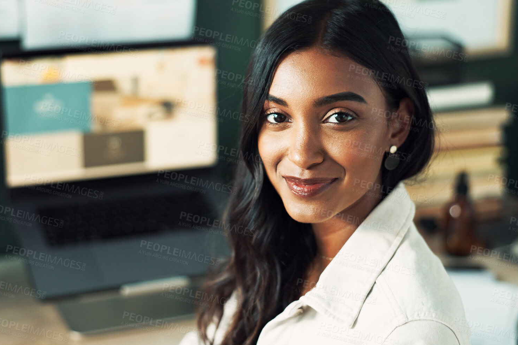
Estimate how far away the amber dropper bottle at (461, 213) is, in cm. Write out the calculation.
Opposite edges: (460, 172), (459, 256)
True size ~ 17.5 cm
Apparent size = sqrt((460 - 459)**2 + (256 - 172)**2) = 84 px
Focal length ~ 650 px
Distance = focal length * true size / apparent size = 650 * 17.5 / 84 = 135.4 cm
